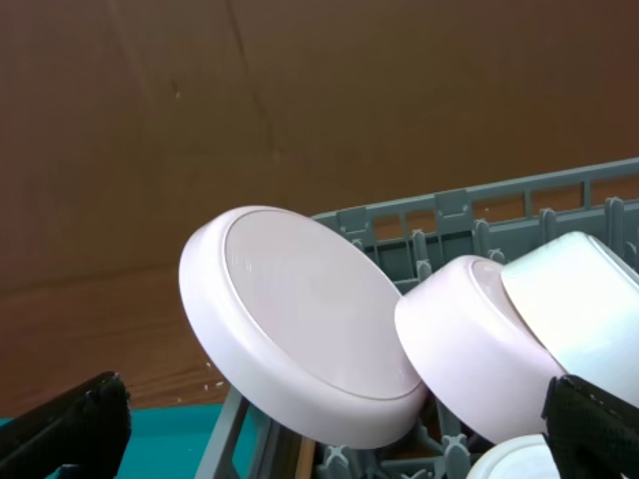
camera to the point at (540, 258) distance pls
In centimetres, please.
Around 24.4 cm.

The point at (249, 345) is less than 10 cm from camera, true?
No.

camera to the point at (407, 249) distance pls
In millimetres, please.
Around 441 mm.

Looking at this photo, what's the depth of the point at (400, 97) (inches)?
Around 22.0 in.

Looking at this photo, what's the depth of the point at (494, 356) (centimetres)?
Around 21.3 cm.

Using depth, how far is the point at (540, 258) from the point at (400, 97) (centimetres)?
Around 37.0 cm.

